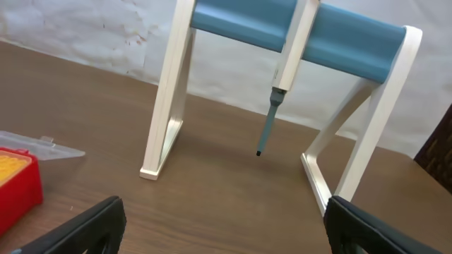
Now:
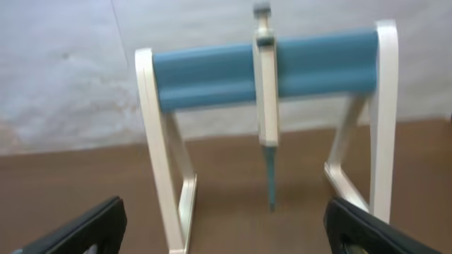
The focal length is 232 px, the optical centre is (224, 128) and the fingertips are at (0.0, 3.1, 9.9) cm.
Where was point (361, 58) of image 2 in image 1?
[383, 51]
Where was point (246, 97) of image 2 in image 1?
[274, 43]
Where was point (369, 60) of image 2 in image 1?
[389, 55]
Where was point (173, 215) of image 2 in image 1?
[160, 135]
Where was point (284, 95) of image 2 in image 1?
[307, 56]
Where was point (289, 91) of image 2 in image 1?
[313, 52]
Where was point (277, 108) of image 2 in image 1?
[299, 61]
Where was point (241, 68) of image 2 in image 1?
[280, 15]
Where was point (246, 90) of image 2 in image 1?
[277, 35]
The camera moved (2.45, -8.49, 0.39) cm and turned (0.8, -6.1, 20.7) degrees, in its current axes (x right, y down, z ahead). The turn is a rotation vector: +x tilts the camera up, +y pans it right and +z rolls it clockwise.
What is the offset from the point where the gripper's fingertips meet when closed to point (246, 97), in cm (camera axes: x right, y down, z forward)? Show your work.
Same point in image 1: (274, 43)
Lens distortion: small
With the camera's turn undone = (274, 43) rotated by (-0.8, 6.1, -20.7) degrees = (266, 28)
Parallax in y = 28 - 97 = -69 px
Pixels from centre = 28 - 128 = -100 px
Depth = (focal length * move down - pixels from centre * move ahead) / parallax = (232 * (-8.49) - (-100) * 0.39) / (-69) = (-1969.68 - (-39)) / (-69) = -1930.68 / (-69) = 28.0 cm
Right of the camera = (x - centre x) * depth / focal length = (246 - 224) * 28.0 / 232 = 2.7 cm
Down from the camera = (y - centre y) * depth / focal length = (97 - 128) * 28.0 / 232 = -3.7 cm
From the fingertips = (right, down, depth) - fingertips = (2.7, -3.7, 28.0) - (0.0, 3.1, 9.9) = (2.7, -6.8, 18.1) cm
Would the fingertips close on that exact spot? no
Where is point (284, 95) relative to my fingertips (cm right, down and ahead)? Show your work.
Same point in image 1: (307, 56)
Lens distortion: small
With the camera's turn undone = (307, 56) rotated by (-0.8, 6.1, -20.7) degrees = (303, 27)
Parallax in y = 27 - 95 = -68 px
Pixels from centre = 27 - 128 = -101 px
Depth = (focal length * move down - pixels from centre * move ahead) / parallax = (232 * (-8.49) - (-101) * 0.39) / (-68) = (-1969.68 - (-39.39)) / (-68) = -1930.29 / (-68) = 28.4 cm
Right of the camera = (x - centre x) * depth / focal length = (284 - 224) * 28.4 / 232 = 7.3 cm
Down from the camera = (y - centre y) * depth / focal length = (95 - 128) * 28.4 / 232 = -4.0 cm
From the fingertips = (right, down, depth) - fingertips = (7.3, -4.0, 28.4) - (0.0, 3.1, 9.9) = (7.3, -7.1, 18.5) cm
Would the fingertips close on that exact spot? no
